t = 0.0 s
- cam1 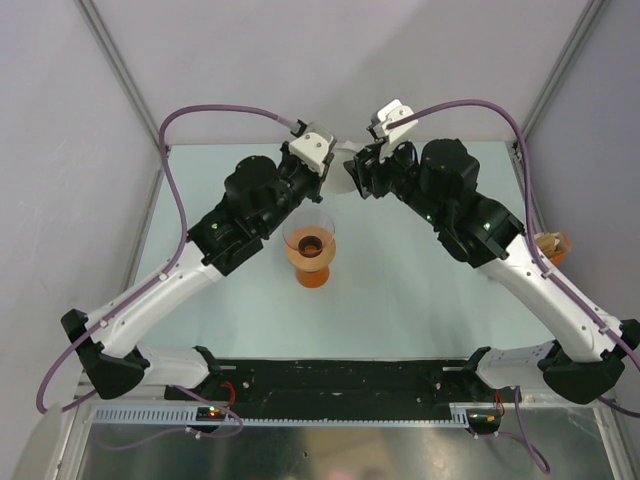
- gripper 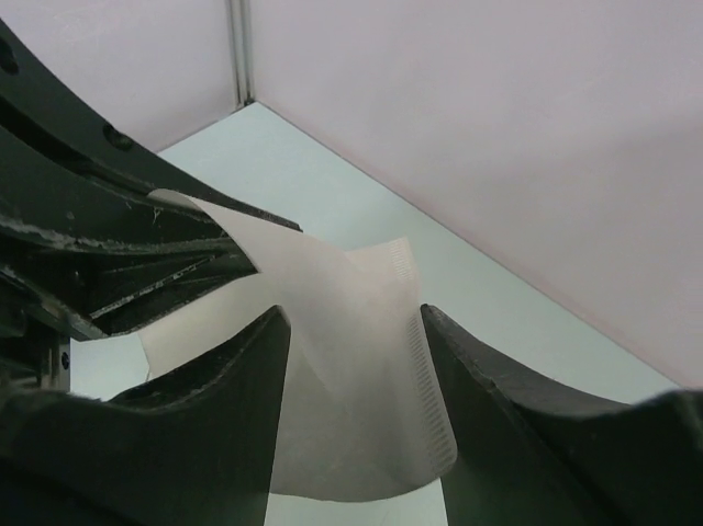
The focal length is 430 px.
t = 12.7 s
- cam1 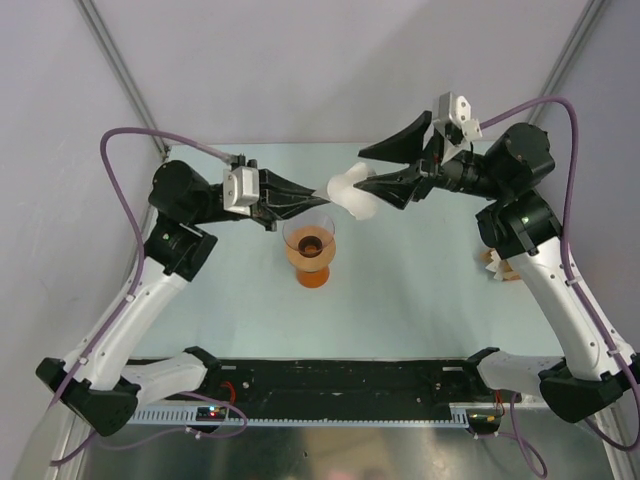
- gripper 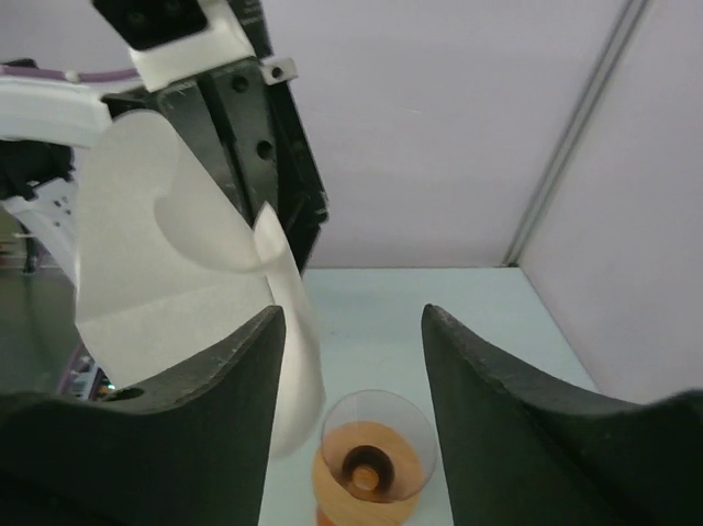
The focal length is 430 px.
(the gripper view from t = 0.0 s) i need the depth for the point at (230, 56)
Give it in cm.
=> The depth is 83.8 centimetres.
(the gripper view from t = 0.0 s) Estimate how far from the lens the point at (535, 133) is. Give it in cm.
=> Its depth is about 57.0 centimetres.
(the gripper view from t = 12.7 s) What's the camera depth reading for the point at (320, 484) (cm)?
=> It's roughly 44.1 centimetres from the lens.
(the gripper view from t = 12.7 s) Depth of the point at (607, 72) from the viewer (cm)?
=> The camera is 75.1 centimetres from the point at (607, 72).
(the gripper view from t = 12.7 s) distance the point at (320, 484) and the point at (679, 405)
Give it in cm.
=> ~46.2 centimetres
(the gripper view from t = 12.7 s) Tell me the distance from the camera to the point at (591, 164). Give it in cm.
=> That's 80.0 centimetres.
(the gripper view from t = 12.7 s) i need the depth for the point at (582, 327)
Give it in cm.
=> It's 81.5 centimetres away.
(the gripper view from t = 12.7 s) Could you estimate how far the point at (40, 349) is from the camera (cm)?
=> The point at (40, 349) sits about 68.1 centimetres away.
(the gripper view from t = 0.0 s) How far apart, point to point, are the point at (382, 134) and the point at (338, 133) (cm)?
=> Approximately 10.6 centimetres.
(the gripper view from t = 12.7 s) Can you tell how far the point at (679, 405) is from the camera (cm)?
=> I'd say 3.7 centimetres.
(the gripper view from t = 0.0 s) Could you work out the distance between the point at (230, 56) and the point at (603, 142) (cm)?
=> ~68.5 centimetres
